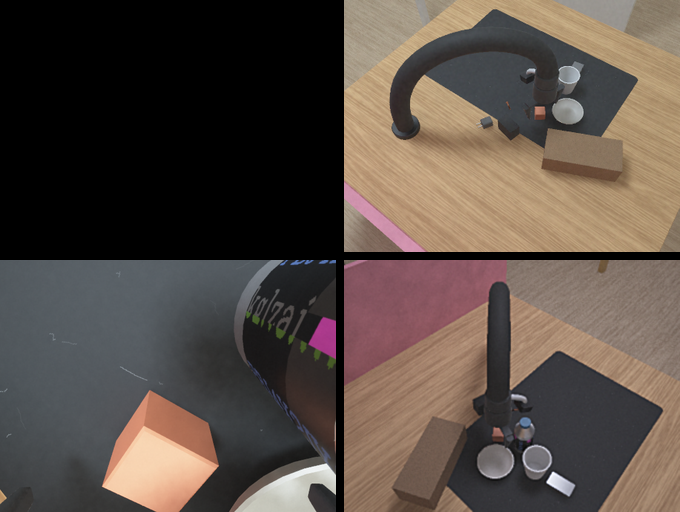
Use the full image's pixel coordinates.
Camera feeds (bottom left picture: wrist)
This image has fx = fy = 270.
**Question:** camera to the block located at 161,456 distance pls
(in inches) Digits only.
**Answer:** 3.9

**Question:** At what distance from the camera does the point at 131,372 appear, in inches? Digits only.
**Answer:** 4.8

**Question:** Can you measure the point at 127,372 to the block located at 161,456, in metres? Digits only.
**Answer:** 0.042

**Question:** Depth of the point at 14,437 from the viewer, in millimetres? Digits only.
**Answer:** 136

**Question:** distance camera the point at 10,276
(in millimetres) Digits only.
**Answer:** 106

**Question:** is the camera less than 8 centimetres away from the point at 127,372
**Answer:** no

